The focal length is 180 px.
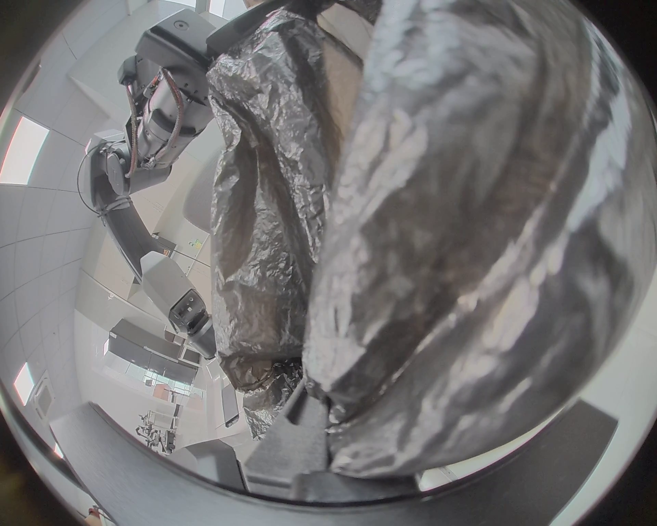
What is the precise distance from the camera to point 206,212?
0.571m

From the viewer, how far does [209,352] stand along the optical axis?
0.936ft

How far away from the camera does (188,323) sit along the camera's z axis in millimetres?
273

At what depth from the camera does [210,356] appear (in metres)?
0.287

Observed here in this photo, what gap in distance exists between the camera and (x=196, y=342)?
0.912 feet
